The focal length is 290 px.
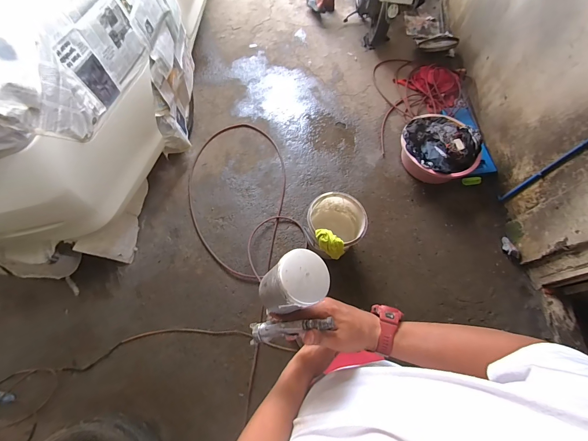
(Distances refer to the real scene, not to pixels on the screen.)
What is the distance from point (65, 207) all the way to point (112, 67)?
1.935ft

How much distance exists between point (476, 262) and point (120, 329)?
197.7 centimetres

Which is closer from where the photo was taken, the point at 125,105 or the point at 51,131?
the point at 51,131

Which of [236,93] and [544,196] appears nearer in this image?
[544,196]

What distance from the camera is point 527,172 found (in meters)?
1.642

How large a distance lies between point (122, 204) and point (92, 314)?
0.580 metres

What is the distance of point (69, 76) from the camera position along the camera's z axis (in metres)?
0.979

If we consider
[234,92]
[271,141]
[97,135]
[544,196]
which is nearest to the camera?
[97,135]

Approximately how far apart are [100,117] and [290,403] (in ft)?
3.979

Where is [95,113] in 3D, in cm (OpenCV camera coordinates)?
(-75.8, -40.9, 109.1)

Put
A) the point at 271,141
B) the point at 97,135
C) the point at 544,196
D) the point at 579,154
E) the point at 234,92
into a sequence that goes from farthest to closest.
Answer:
1. the point at 234,92
2. the point at 271,141
3. the point at 544,196
4. the point at 579,154
5. the point at 97,135

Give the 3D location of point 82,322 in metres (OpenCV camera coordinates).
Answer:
(-1.056, 0.509, 1.453)

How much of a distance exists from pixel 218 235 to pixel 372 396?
4.718 feet

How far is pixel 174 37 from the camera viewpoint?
1566mm

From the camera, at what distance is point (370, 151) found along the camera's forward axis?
6.542 ft

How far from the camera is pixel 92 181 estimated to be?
1.174 m

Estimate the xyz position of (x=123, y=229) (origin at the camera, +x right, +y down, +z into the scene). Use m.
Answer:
(-0.914, 0.048, 1.540)

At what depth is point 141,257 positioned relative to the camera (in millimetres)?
1608

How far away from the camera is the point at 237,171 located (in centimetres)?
186.5

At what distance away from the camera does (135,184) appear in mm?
1470

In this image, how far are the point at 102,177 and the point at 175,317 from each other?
785 millimetres

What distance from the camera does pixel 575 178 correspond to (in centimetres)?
136.5

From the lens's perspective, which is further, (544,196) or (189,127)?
(189,127)
